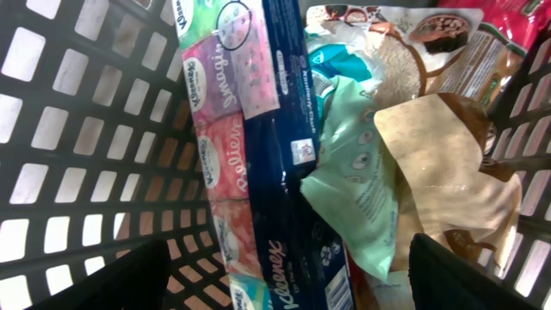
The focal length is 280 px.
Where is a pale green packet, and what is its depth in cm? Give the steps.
Pixel: (347, 189)
Endpoints: (309, 174), (393, 180)
Size in the image = √((393 - 309)² + (180 - 174)²) = 84 px
True size ≈ 4.7 cm
Distance from the camera = focal length · true size / size in the image = 280 · 4.7 / 84 = 15.7 cm
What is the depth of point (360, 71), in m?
0.187
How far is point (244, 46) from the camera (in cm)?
15.8
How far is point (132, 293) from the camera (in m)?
0.074
